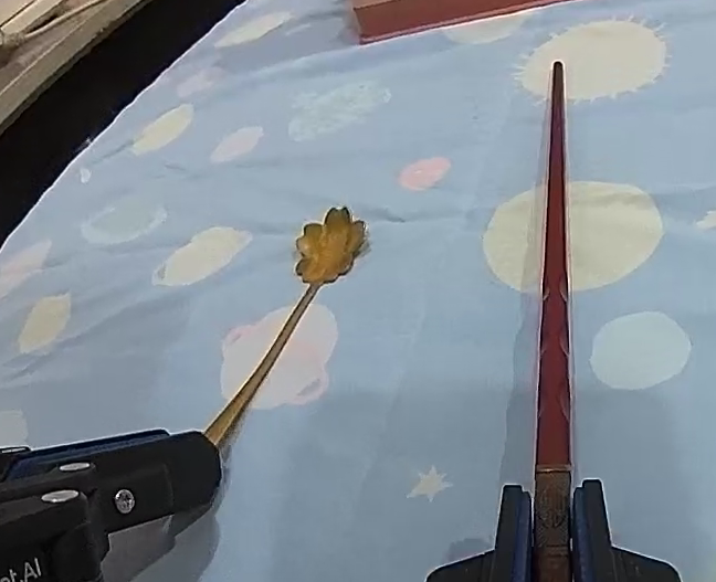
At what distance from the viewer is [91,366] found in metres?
0.26

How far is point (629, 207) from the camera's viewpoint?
0.633 ft

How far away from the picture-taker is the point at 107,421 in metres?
0.23

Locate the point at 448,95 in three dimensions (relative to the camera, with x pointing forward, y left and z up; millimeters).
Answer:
(288, -36, 85)

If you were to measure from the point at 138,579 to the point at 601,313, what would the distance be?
145 millimetres

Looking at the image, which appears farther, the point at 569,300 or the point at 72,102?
the point at 72,102

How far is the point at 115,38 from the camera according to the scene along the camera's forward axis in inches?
27.10

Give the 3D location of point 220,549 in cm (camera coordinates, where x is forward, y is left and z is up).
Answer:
(16.6, 3.8, -6.4)

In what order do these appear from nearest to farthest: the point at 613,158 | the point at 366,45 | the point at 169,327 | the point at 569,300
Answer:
the point at 569,300 → the point at 613,158 → the point at 169,327 → the point at 366,45

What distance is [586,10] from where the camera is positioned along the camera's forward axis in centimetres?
29.9

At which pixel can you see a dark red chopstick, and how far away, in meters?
(554, 305), 0.162 meters

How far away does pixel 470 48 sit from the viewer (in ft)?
1.04

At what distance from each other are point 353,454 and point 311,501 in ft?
0.05

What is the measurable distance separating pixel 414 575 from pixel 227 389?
0.305 feet

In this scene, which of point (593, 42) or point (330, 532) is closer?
point (330, 532)

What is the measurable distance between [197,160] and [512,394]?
9.45 inches

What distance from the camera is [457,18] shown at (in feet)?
1.13

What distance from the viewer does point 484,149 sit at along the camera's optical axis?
0.807 feet
